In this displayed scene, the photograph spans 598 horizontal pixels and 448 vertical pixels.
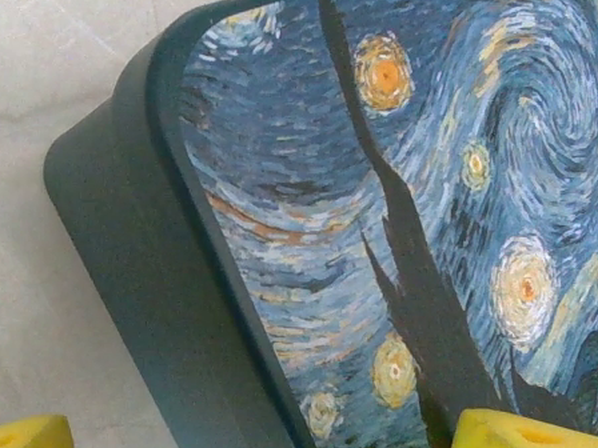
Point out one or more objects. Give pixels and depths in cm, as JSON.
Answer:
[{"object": "tin", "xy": [441, 188], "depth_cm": 10.1}]

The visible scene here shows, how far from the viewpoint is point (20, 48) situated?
0.390ft

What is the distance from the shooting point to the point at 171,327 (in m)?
0.096

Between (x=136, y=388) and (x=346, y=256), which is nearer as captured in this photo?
(x=346, y=256)

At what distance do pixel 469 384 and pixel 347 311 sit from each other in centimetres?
3.6

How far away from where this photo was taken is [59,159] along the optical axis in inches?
4.33

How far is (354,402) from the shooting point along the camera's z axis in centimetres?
8.5

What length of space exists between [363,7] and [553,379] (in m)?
0.091

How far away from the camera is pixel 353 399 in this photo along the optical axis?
0.085m

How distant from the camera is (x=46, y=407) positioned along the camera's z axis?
0.118 meters

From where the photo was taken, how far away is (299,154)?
0.268ft

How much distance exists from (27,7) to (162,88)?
0.077 meters

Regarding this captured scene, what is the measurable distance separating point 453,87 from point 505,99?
0.053ft

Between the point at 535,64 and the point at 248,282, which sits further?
the point at 535,64

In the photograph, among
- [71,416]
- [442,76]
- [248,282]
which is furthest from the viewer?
[71,416]

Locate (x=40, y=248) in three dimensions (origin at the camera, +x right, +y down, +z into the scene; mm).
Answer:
(-61, 6, 119)

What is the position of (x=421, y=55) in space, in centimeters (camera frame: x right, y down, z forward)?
(2.2, -3.0, 9.8)

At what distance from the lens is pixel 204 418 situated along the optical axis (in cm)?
10.5
